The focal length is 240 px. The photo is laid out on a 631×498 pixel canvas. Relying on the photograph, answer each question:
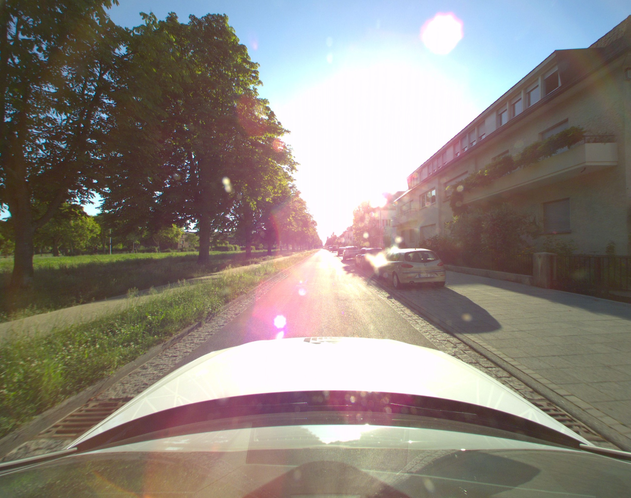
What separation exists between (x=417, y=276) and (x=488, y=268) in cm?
473

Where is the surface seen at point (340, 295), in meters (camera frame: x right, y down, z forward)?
(0.62, 1.45, 7.23)

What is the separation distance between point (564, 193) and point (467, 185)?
457 cm

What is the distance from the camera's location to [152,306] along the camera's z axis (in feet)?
16.3

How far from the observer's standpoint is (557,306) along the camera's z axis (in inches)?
204

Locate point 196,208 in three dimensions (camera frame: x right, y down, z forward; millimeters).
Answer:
(-7377, -2271, 14059)

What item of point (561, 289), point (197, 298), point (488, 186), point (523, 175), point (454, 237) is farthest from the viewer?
point (454, 237)

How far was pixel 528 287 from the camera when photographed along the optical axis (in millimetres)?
7411

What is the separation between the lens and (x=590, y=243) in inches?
340

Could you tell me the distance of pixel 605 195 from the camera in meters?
8.15

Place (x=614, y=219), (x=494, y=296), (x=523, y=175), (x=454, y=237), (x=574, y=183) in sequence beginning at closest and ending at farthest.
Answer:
(x=494, y=296) → (x=614, y=219) → (x=574, y=183) → (x=523, y=175) → (x=454, y=237)

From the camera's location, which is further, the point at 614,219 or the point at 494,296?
the point at 614,219

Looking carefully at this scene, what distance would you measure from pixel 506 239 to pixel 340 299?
8167 mm

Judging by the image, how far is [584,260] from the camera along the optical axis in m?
8.85

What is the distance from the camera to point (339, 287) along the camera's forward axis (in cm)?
887

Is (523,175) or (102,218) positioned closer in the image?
(523,175)

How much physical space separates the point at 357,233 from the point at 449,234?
27678 millimetres

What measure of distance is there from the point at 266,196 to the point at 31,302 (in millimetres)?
9862

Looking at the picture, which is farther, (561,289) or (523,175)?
(523,175)

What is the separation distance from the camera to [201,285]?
698 centimetres

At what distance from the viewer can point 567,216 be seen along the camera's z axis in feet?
31.3

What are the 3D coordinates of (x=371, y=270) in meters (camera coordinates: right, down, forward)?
(3.20, 1.40, 14.74)

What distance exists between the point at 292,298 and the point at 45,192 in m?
9.78
